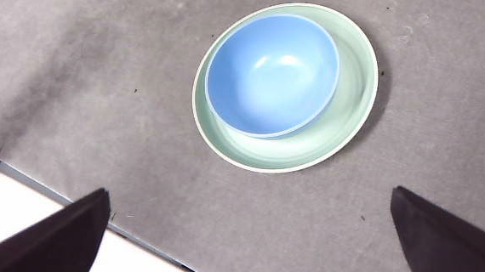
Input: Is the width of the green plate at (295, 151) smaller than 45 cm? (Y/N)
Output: Y
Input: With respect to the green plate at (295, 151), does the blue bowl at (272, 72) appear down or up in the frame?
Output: Up
